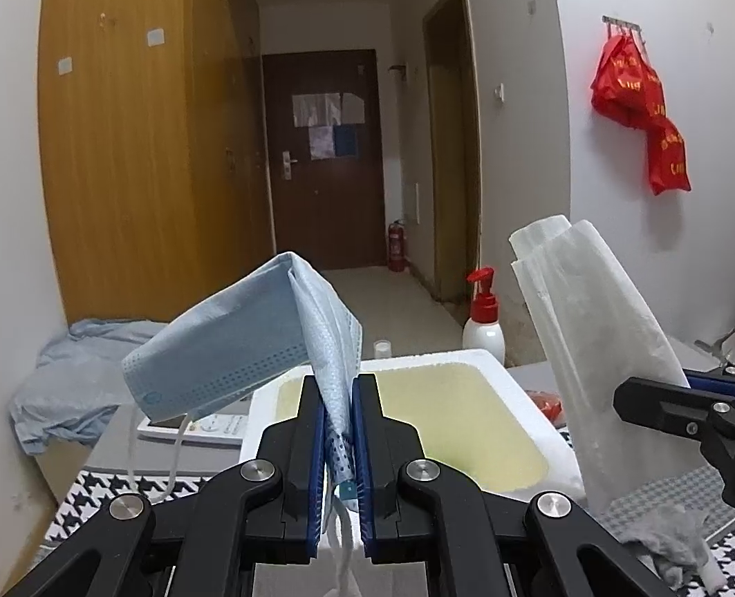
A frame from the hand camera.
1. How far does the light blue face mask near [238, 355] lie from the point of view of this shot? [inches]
5.4in
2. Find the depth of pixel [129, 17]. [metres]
1.020m
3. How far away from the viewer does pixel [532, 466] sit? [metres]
0.212m
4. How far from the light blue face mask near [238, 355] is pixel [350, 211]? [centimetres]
381.4cm
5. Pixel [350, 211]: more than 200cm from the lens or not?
yes
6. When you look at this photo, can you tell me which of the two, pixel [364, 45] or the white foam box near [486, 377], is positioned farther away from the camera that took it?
pixel [364, 45]
